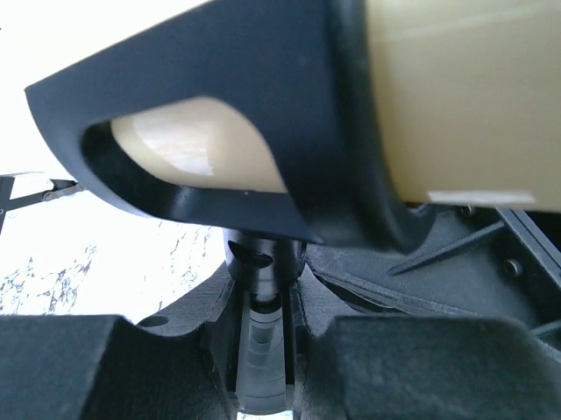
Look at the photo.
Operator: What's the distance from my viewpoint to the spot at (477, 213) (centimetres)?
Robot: 14.3 cm
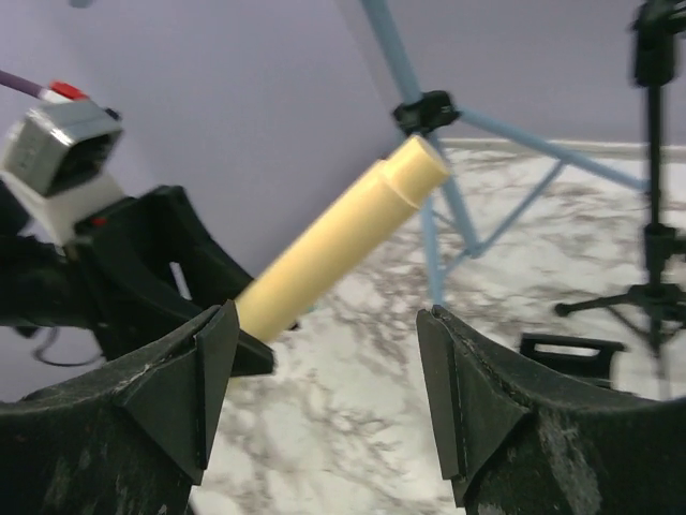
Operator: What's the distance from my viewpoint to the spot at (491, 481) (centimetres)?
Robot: 7.8 cm
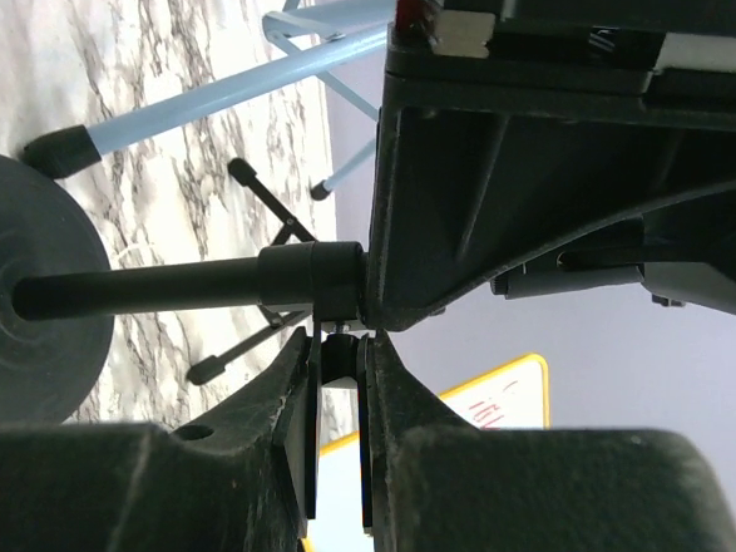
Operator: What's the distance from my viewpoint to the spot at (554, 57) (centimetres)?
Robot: 8.9 cm
